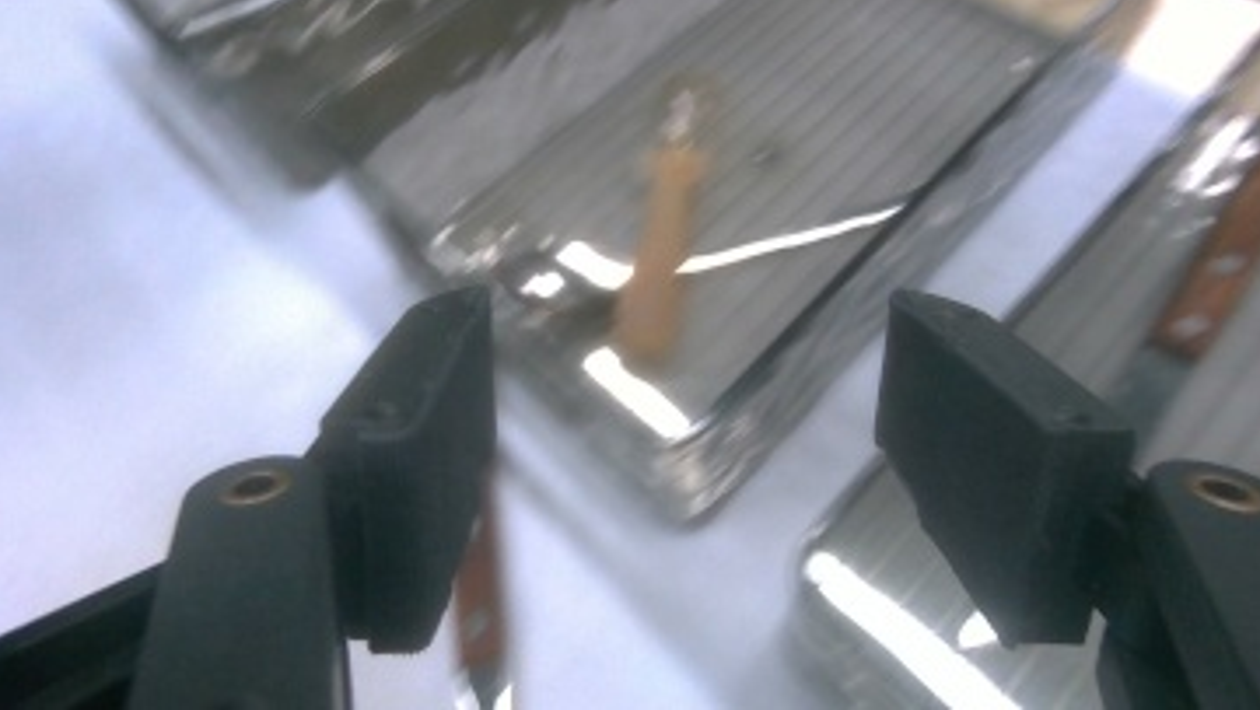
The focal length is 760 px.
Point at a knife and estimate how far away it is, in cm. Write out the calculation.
Pixel: (1205, 299)
Edge pixels: (1188, 272), (1239, 302)
Size in the image = √((1239 - 1188)² + (302 - 272)²) = 59 px
Physical size ≈ 1.8 cm
Depth = focal length · physical size / size in the image = 760 · 1.8 / 59 = 23.2 cm
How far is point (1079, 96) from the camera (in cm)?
26.0
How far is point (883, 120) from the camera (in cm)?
29.4
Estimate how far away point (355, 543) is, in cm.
6.9
